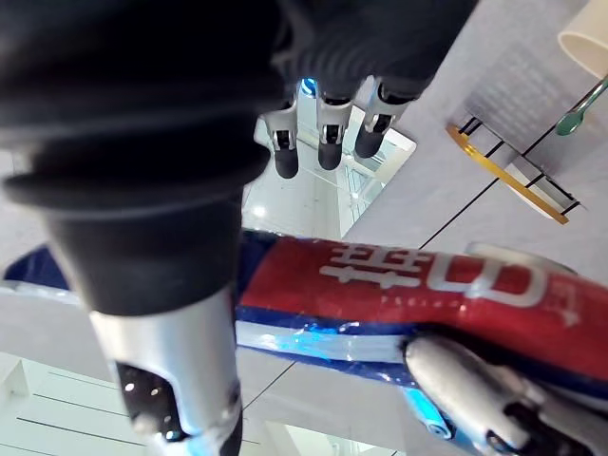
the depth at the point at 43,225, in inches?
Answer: 2.1 inches
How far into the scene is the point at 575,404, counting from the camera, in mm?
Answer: 62 millimeters
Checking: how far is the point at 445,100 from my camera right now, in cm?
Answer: 53.7 centimeters
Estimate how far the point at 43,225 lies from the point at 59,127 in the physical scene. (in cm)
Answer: 2.0 centimeters
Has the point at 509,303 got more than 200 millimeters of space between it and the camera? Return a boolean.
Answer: false
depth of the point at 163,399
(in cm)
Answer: 6.7 centimeters
